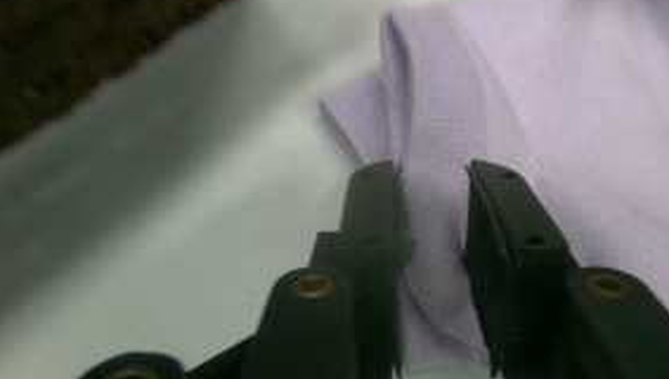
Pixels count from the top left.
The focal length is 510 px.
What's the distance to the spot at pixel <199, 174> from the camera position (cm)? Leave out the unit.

12

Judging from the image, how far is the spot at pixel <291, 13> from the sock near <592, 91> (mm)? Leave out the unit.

81

